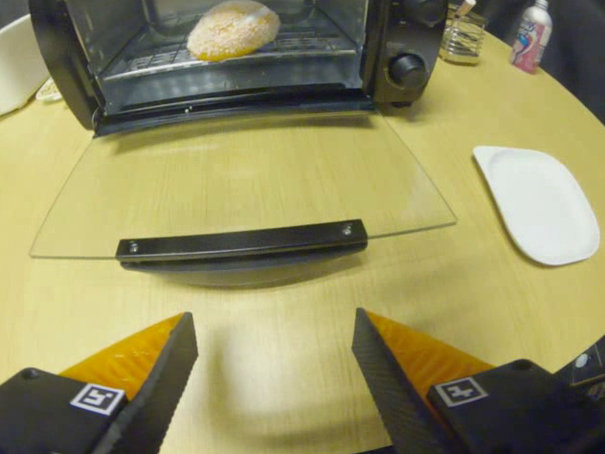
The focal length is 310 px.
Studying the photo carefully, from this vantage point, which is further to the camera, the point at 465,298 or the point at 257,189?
the point at 257,189

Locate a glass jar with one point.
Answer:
(463,34)

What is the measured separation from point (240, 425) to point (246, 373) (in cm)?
4.2

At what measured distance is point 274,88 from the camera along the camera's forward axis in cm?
25.8

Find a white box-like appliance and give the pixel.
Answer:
(4,67)

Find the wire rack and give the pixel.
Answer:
[134,60]

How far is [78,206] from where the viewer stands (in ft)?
0.768

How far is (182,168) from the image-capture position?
26.0 cm

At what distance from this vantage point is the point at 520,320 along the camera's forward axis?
18.7cm

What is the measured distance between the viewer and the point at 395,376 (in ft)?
0.299

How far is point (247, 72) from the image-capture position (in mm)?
269

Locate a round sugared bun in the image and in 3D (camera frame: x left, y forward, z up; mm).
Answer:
[234,29], at (49, 188, 170)

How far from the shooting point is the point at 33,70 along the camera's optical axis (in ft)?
1.057

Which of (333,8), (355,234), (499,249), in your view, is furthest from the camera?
(333,8)

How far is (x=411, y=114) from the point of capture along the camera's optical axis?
31.5cm

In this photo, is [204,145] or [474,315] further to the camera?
[204,145]

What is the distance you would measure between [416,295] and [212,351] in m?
0.141

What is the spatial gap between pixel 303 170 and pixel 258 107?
7.9 centimetres

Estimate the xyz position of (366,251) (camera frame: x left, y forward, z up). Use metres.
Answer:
(-0.045, 0.220, -0.020)

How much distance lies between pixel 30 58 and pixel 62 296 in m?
0.491

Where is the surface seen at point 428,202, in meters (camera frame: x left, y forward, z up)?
(-0.104, 0.244, 0.021)

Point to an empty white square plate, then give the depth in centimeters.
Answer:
(538, 205), 23.5 centimeters

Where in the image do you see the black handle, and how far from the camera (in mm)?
[241,241], 176 mm
